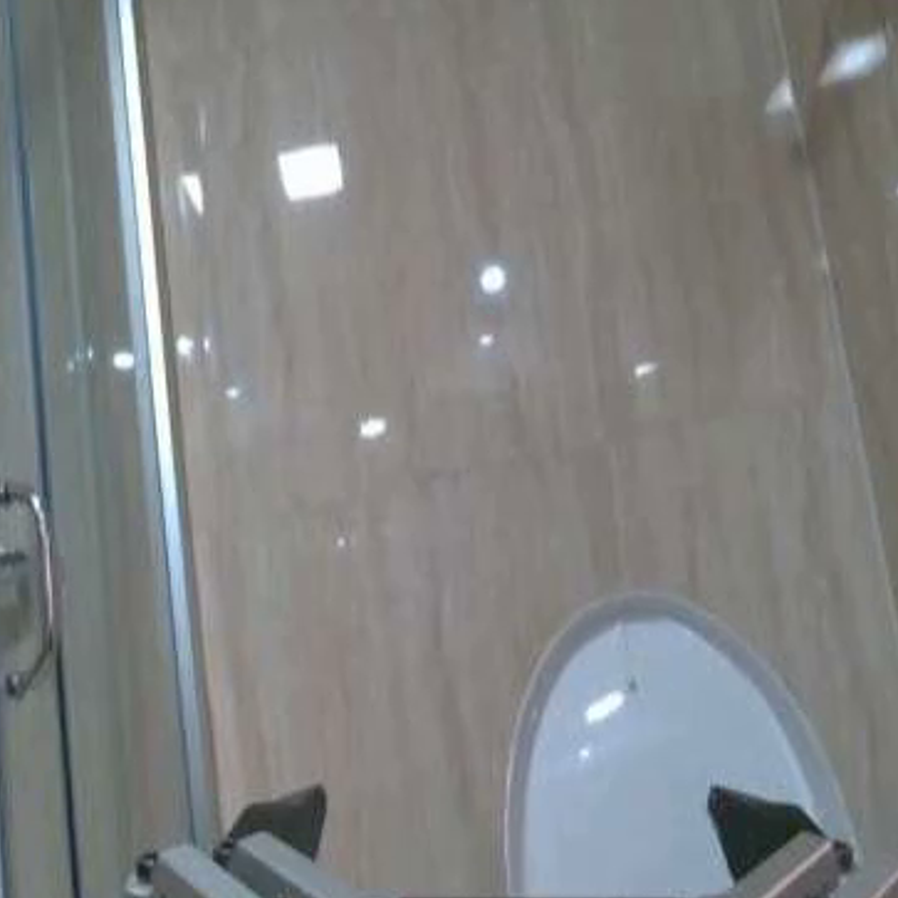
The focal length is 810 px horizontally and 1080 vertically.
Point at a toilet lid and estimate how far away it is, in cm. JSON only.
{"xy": [649, 706], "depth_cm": 97.9}
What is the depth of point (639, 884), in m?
0.91
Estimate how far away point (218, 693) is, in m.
1.19
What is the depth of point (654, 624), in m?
1.01
